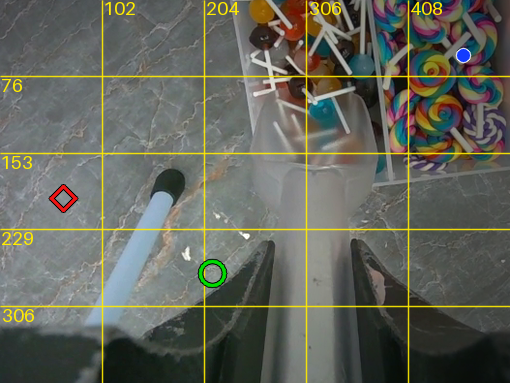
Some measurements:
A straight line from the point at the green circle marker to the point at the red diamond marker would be 0.127 metres long.
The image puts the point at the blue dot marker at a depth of 0.217 metres.
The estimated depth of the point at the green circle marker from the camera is 0.315 metres.
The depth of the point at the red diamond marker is 0.339 metres.
